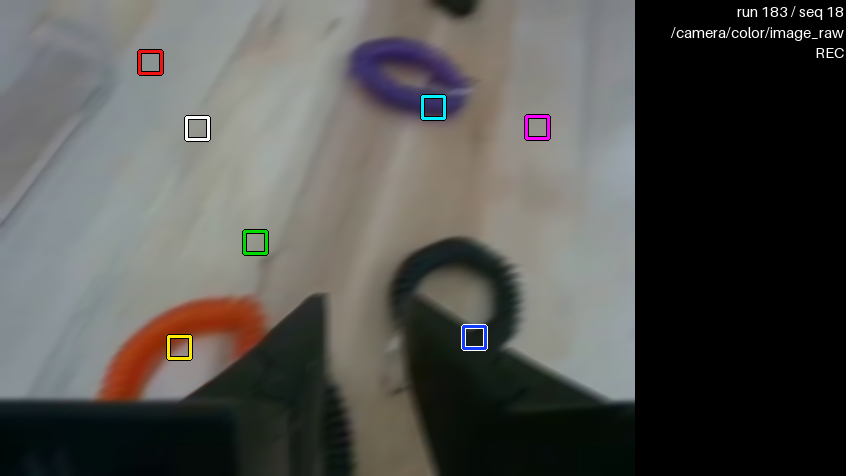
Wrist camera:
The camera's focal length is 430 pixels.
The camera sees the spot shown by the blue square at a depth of 8.0cm.
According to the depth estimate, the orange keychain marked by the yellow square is 14.4cm from the camera.
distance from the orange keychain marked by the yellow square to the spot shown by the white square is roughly 9.1cm
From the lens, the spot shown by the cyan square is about 20.2cm away.
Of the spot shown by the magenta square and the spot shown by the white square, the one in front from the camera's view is the spot shown by the white square.
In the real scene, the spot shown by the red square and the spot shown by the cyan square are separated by 13.1cm, point to point.
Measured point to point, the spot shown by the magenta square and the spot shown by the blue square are 17.1cm apart.
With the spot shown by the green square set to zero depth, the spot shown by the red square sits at 2.9cm.
